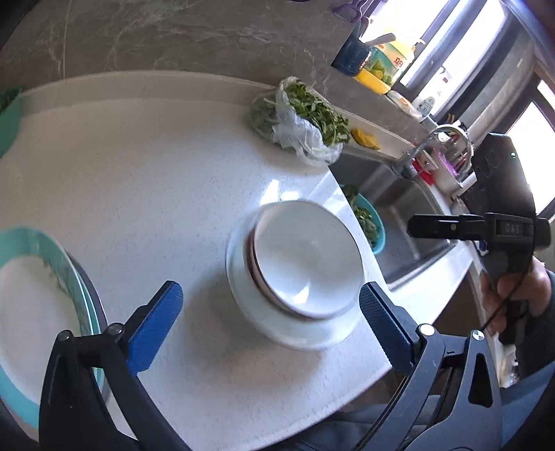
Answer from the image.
Query: Tell me how far into the scene the wide white dish seen at (239, 277) sits, measured from the camera. Round it. Reply in plain English.
Result: Close to 0.19 metres.
Query: distance the wide white dish seen at (239, 277) and the surface at (193, 121)
Round it. Reply in plain English.
Result: Somewhere around 0.36 metres.
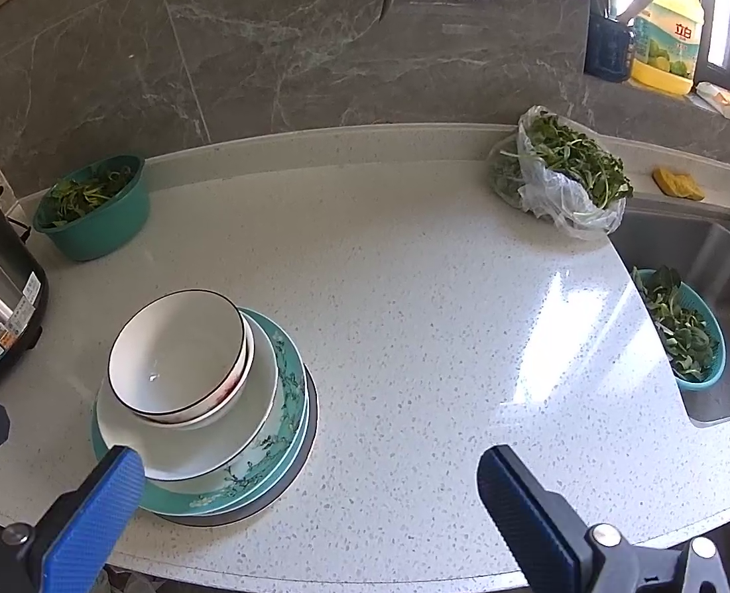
Query: Tell me how far into the scene the surface at (398, 325) sits, measured from the camera. Round it. Reply in plain English.
Result: Close to 0.42 metres.
Query: distance the surface at (172, 93) and the surface at (658, 279)
Round it. Reply in plain English.
Result: Somewhere around 0.87 metres.
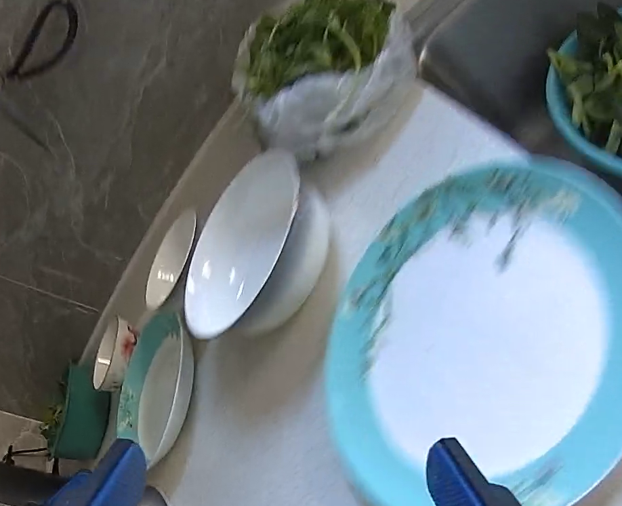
Query: Tell me how far into the scene the surface at (291, 279) sits, measured from the camera. Round it. Reply in plain English.
Result: Close to 0.29 metres.
Query: distance the surface at (87, 212) and the surface at (9, 477)
Round it. Reply in plain English.
Result: Somewhere around 0.46 metres.
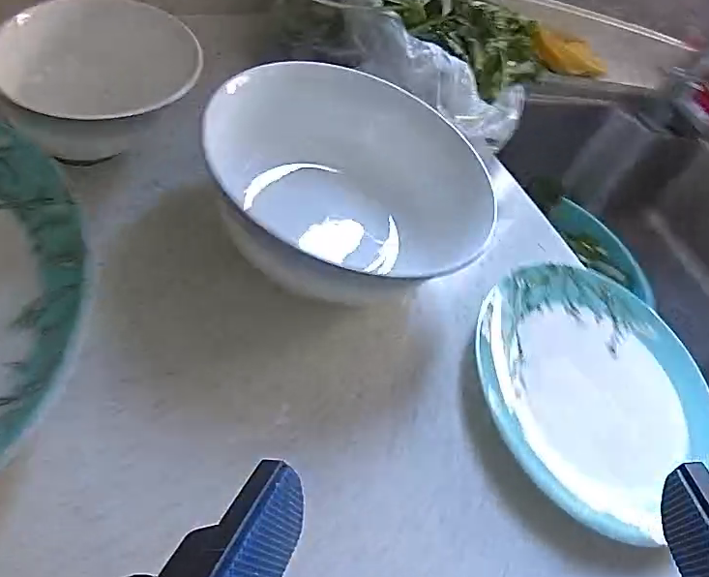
Query: Tell me how far into the scene the surface at (691, 445) sits, measured from the camera. Round it. Reply in plain English.
Result: Close to 0.32 metres.
Query: distance the surface at (691, 445) and the surface at (689, 89)
Round it. Reply in plain English.
Result: Somewhere around 0.74 metres.
